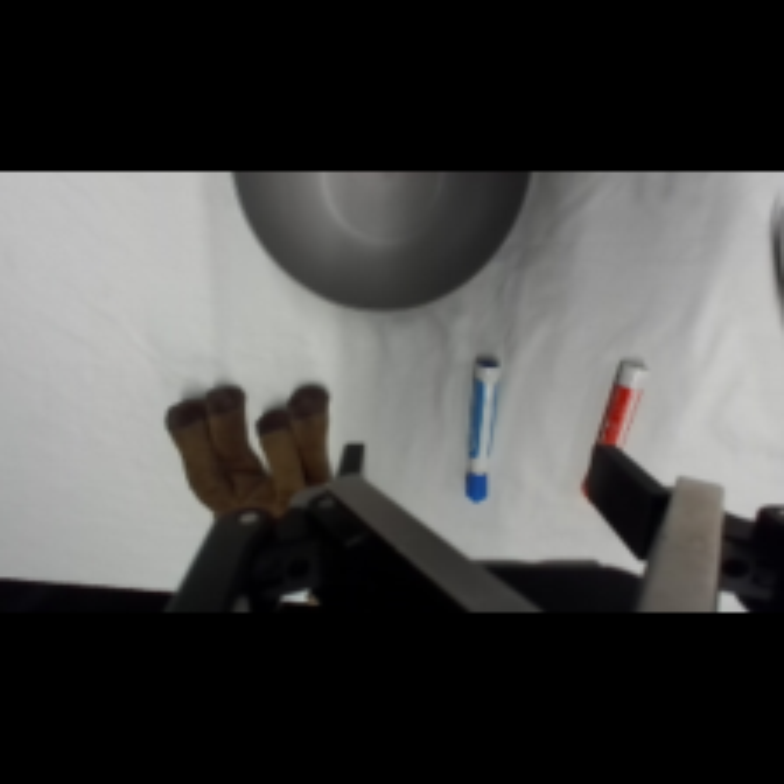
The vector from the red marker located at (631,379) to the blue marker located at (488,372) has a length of 112 mm.
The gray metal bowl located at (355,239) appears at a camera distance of 306 mm.
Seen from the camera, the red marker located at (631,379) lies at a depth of 330 mm.
